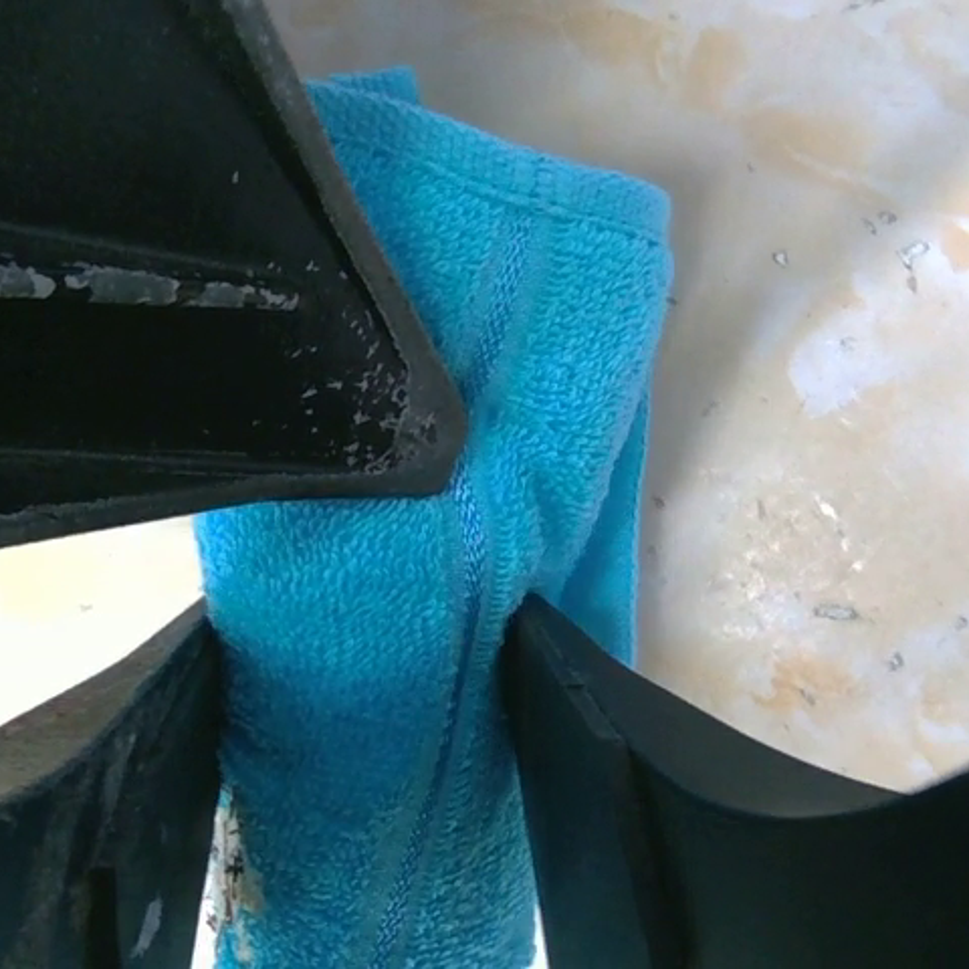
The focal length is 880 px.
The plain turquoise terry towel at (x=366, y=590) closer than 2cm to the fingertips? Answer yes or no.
no
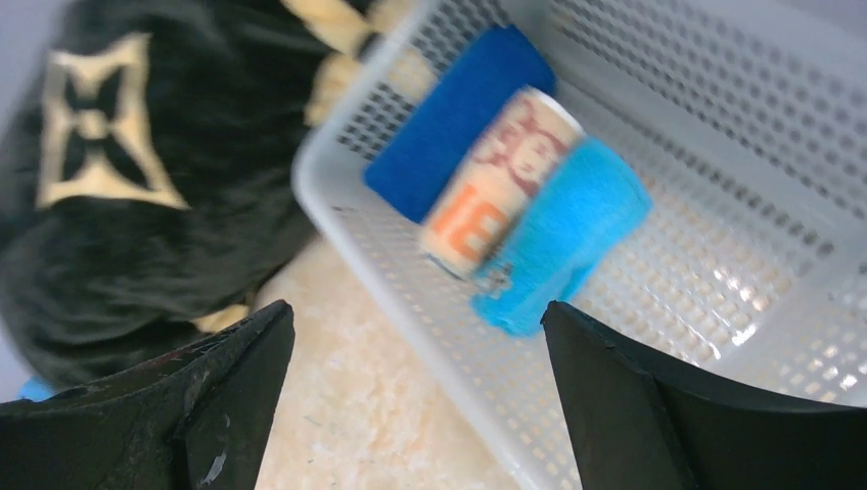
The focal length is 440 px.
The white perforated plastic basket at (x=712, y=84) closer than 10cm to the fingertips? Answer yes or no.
no
